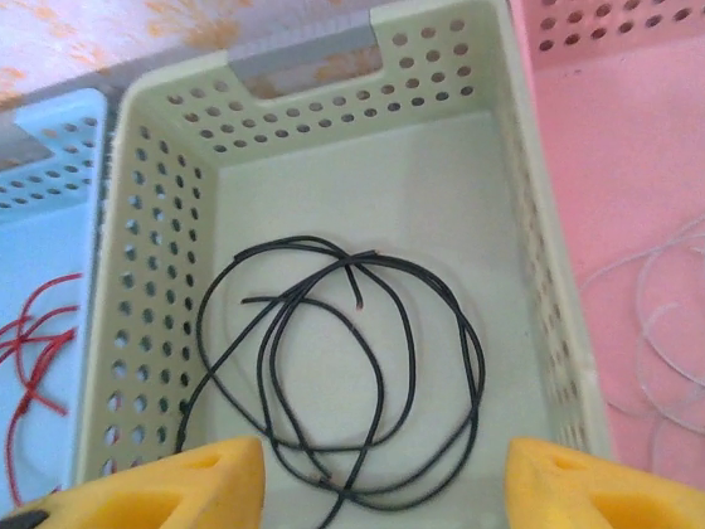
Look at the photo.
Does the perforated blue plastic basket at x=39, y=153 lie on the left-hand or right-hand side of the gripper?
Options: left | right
left
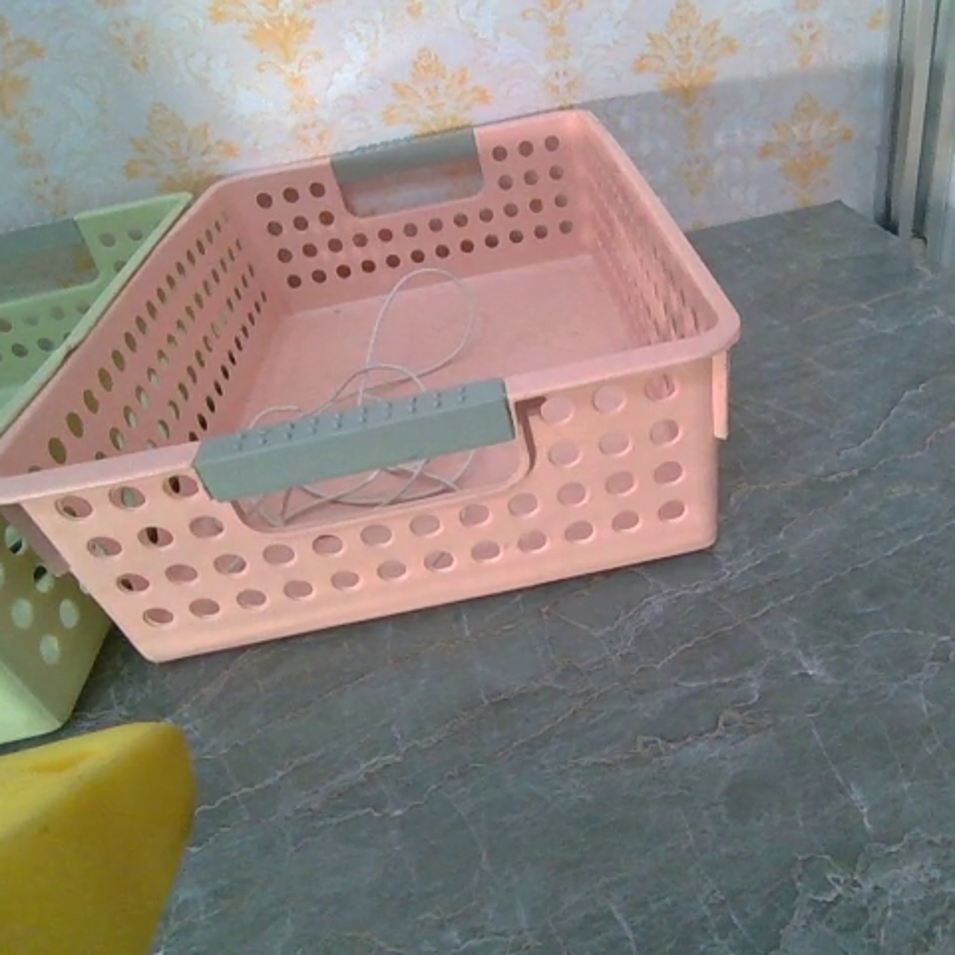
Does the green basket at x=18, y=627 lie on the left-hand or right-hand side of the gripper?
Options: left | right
left
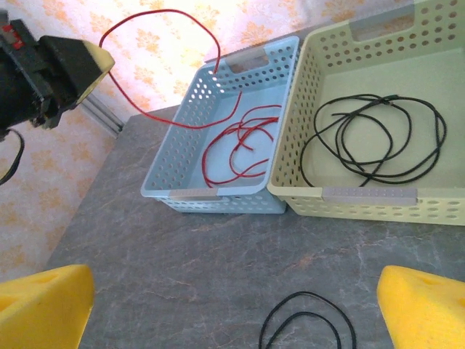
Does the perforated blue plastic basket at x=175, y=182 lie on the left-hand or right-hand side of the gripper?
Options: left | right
left
